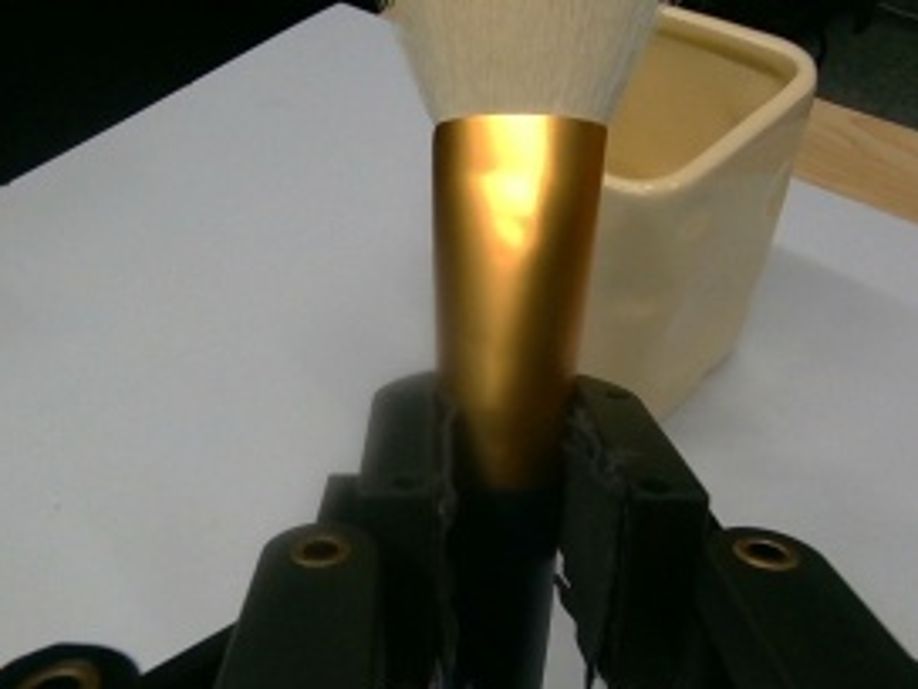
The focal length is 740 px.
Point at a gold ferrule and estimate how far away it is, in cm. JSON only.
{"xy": [514, 160], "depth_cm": 8.1}
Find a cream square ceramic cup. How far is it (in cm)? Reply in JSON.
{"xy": [669, 302], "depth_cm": 20.1}
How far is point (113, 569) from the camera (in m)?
0.25
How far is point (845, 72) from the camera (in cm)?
146.1
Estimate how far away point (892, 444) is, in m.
0.24
